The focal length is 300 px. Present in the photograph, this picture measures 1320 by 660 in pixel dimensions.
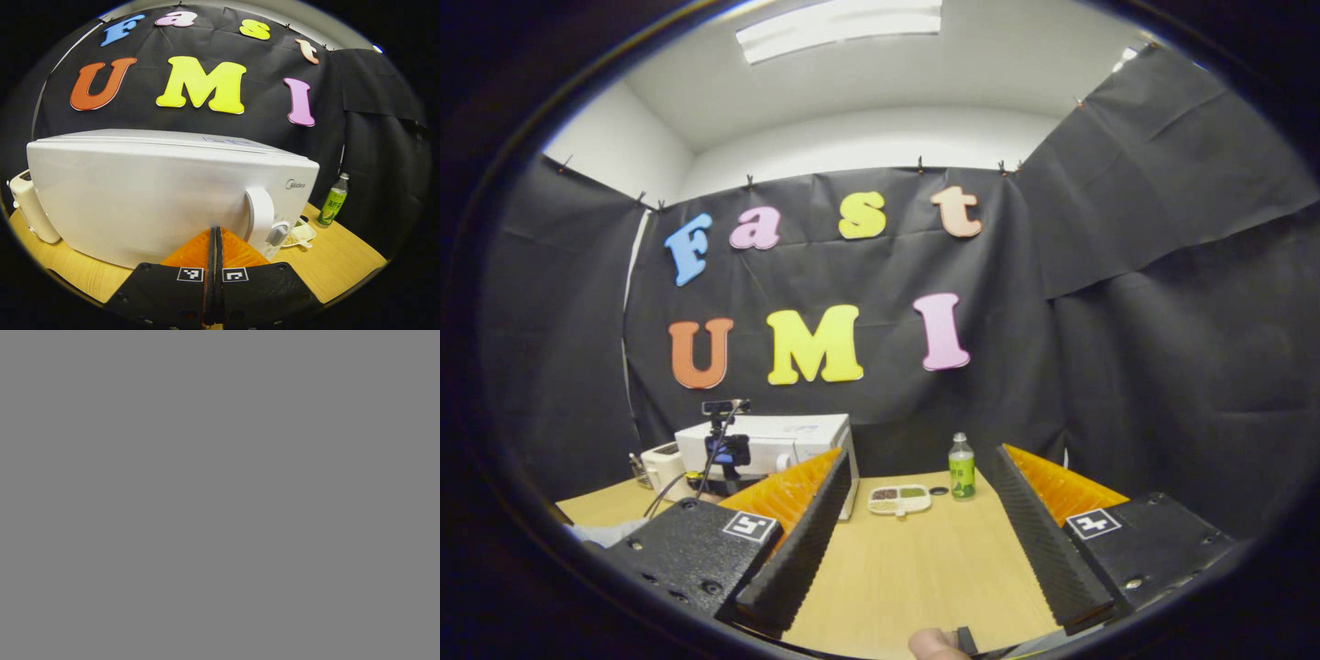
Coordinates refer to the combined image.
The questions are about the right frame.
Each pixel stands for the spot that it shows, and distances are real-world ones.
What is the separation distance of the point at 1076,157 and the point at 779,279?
1.200 meters

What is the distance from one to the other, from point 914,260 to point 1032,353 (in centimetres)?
57.1

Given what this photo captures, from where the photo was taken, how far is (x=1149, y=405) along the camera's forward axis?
19.27 inches

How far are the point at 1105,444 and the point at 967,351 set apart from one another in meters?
0.601

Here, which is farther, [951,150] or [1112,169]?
[951,150]

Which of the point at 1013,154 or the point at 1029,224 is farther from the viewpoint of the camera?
the point at 1013,154

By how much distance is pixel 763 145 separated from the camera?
1.214 m

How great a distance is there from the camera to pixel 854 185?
3.676ft

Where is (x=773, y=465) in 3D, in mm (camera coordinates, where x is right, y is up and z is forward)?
(-248, -342, 570)

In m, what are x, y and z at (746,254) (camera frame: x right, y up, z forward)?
(-0.552, 0.349, 1.079)

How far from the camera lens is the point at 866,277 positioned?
105.8 cm

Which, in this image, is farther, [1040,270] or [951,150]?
[951,150]

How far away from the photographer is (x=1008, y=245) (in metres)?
1.017

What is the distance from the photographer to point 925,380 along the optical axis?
96.6cm

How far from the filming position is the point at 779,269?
1.066 meters

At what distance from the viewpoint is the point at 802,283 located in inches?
41.88

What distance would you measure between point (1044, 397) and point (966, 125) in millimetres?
1677
